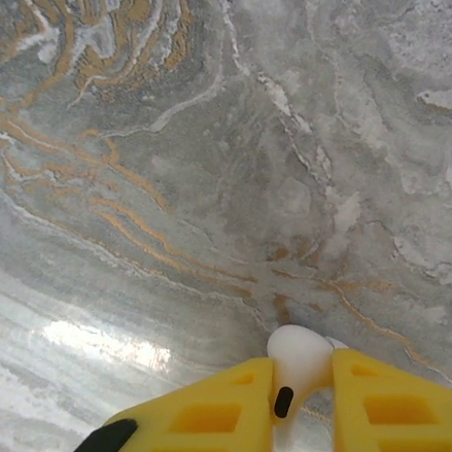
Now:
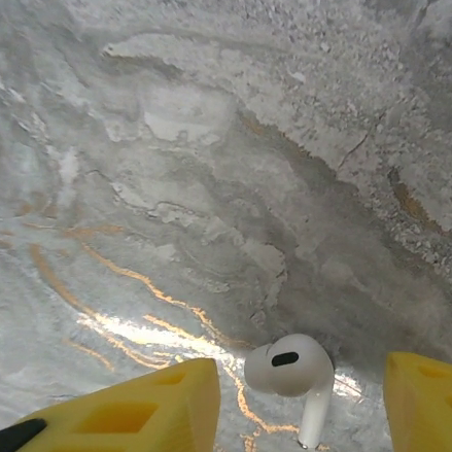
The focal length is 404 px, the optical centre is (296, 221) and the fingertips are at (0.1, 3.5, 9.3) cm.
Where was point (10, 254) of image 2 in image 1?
[248, 304]
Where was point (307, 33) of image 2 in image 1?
out of view
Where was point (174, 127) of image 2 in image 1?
out of view
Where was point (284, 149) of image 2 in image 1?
out of view
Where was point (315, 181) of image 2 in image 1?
out of view
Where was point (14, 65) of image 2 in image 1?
[309, 90]
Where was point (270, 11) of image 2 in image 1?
out of view
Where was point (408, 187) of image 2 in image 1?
out of view
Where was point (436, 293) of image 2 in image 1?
out of view
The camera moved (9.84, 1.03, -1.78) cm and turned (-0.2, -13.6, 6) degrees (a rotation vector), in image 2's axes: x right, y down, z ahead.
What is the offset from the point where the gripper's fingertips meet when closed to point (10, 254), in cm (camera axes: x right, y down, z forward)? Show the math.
Match in image 1: (248, 304)
Lens distortion: small
Corrected for the turn = (248, 304) rotated by (0.2, 13.6, -6) degrees = (353, 302)
Parallax in x = 353 − 10 = 343 px
Pixels from centre = 353 − 296 = 57 px
Depth = (focal length × move right − pixels from centre × move ahead) / parallax = (404 × 9.84 − 57 × (-1.78)) / 343 = (3975.36 − (-101.46)) / 343 = 4076.82 / 343 = 11.9 cm
Right of the camera ≈ -8.6 cm
Down from the camera ≈ 1.0 cm
From the fingertips = (right, down, depth) − fingertips = (-8.6, 1.0, 11.9) − (0.1, 3.5, 9.3) = (-8.7, -2.5, 2.6) cm
Between the fingers? no
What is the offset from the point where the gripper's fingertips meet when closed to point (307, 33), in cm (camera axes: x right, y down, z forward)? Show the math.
Match in image 1: out of view, so can't triangulate
Estimated depth ≈ 9.8 cm
Right of the camera = (x − centre x) × depth / focal length = (307 − 296) × 9.8 / 404 = 0.3 cm
Down from the camera = (y − centre y) × depth / focal length = (33 − 221) × 9.8 / 404 = -4.6 cm
From the fingertips = (right, down, depth) − fingertips = (0.3, -4.6, 9.8) − (0.1, 3.5, 9.3) = (0.2, -8.1, 0.5) cm
Between the fingers? no
